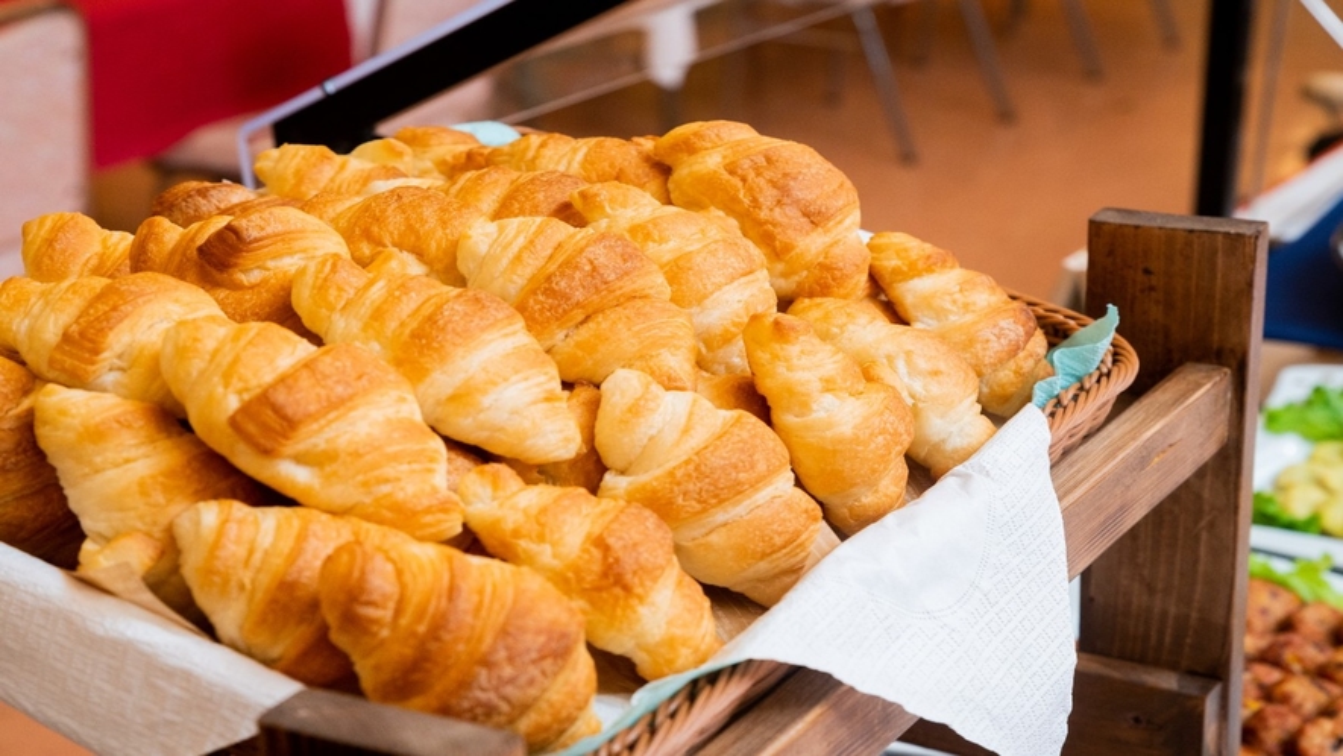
Determine the length of the croissant @ x=314, y=424. -> 111 mm
How wide is the wooden slat @ x=1140, y=459, for grasping purposes? -> 36 mm
From the camera's point of view, which is nearer: the wooden slat @ x=1140, y=459 or the croissant @ x=314, y=424? -> the croissant
Would the croissant @ x=314, y=424 go between two walls 100 mm apart? (yes/no) -> yes
